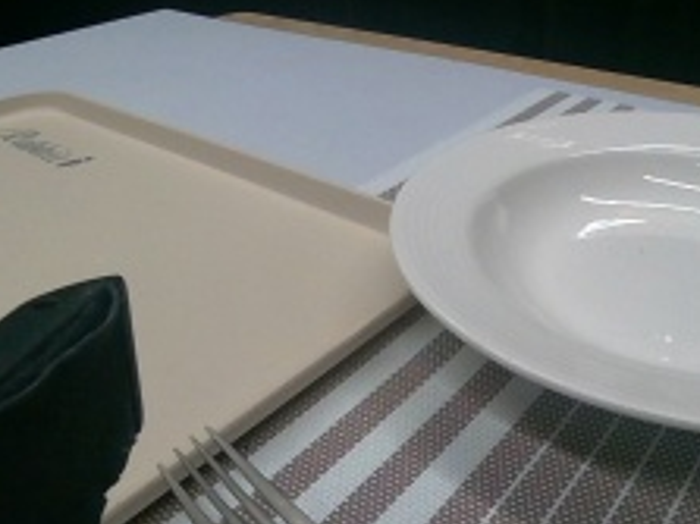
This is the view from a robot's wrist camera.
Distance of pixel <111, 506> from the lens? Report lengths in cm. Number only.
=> 17.9
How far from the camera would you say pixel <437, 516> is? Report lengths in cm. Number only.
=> 18.3
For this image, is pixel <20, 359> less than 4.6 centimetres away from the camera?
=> No
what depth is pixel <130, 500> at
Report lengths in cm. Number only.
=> 18.1
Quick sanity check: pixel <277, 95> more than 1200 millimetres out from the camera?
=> No
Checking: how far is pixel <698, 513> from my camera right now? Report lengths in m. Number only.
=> 0.173
